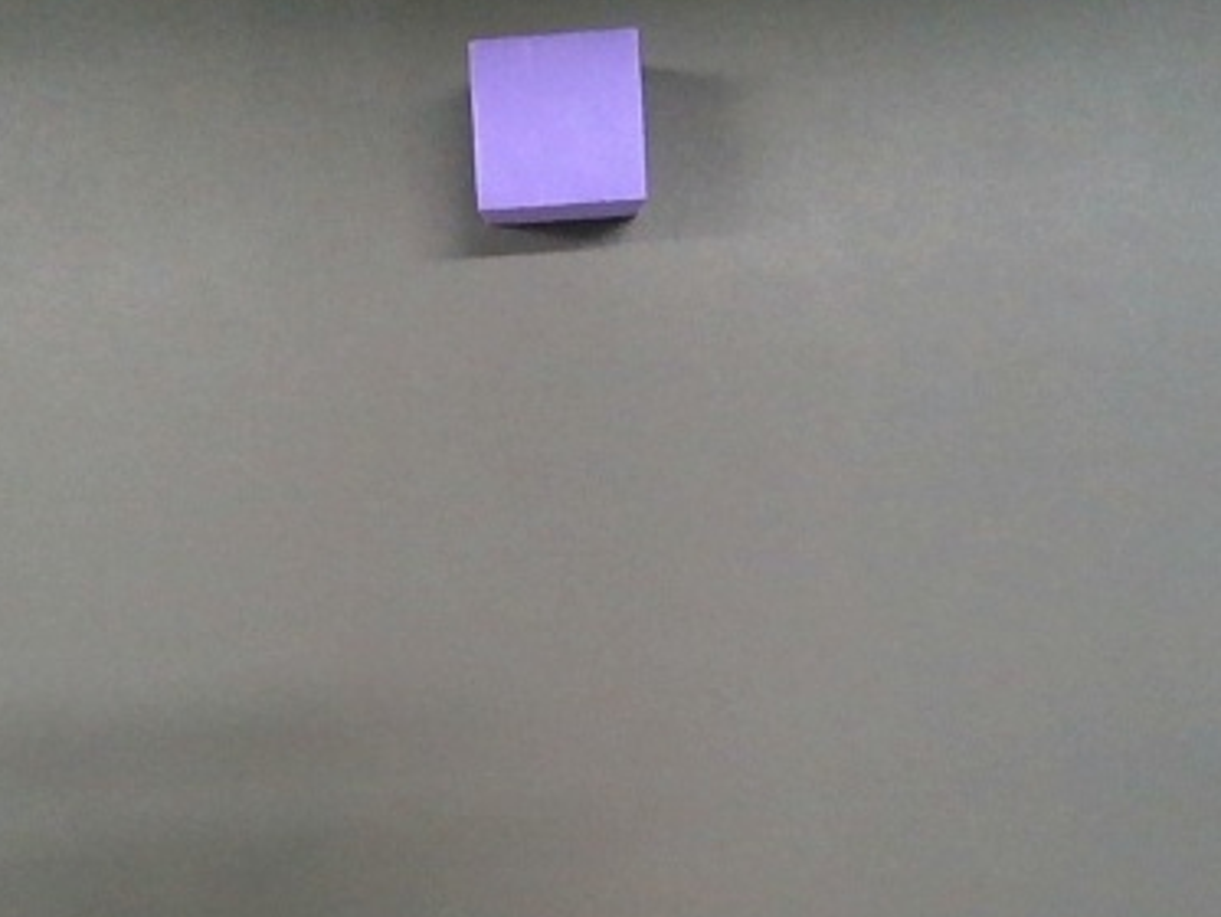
Question: Let me know the depth of the purple block. (Unit: centimeters)
Answer: The depth is 46 centimetres.

Question: To grasp the purple block, what opening width is needed? (Unit: centimeters)
Answer: About 6 centimetres across.

